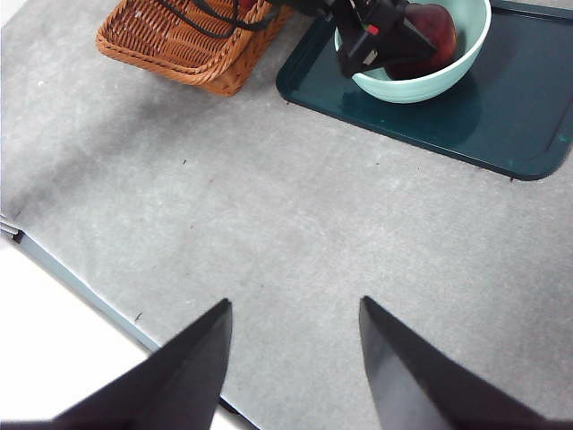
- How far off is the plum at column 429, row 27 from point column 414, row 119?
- approx. 2.9 inches
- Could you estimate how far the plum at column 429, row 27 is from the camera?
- approx. 12.3 inches
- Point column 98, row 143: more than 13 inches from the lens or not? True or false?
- true
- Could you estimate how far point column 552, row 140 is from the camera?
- approx. 12.0 inches
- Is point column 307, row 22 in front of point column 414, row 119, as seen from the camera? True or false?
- false
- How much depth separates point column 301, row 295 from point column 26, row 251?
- approx. 4.7 inches
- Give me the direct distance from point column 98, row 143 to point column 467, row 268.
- approx. 16.1 inches
